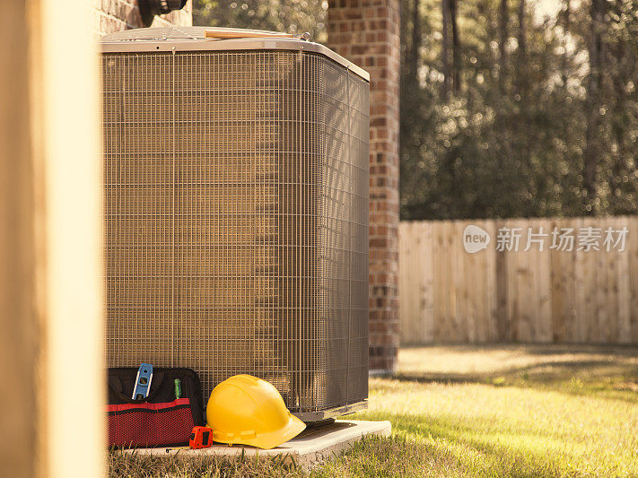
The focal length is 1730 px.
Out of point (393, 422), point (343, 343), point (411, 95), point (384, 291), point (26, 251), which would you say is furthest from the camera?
point (411, 95)

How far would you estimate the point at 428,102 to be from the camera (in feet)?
127

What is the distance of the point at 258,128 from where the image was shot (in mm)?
7896

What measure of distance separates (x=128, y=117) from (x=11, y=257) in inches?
224

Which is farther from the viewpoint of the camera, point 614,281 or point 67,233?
point 614,281

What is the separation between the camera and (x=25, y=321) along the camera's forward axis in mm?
2414

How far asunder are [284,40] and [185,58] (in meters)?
0.48

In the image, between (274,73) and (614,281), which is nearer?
(274,73)

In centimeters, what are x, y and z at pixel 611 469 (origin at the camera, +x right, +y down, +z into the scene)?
(144, 114, 856)

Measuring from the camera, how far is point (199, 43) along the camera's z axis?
7.99m

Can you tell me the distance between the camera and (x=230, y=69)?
7.94 metres

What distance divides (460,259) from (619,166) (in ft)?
36.5

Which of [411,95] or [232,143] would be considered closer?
[232,143]

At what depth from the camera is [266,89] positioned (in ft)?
26.0

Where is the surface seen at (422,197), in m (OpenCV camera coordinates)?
(2.27, -0.91, 38.15)

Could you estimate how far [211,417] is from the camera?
738 cm

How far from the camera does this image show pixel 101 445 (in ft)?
9.13

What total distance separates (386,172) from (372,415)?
521 centimetres

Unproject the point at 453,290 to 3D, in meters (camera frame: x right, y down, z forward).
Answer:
(2.16, 0.82, 27.74)

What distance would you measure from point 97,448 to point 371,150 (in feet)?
42.9

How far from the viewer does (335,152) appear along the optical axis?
8.35m

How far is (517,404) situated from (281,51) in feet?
18.9

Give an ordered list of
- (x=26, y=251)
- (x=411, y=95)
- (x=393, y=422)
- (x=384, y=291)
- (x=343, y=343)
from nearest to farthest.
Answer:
(x=26, y=251) < (x=343, y=343) < (x=393, y=422) < (x=384, y=291) < (x=411, y=95)
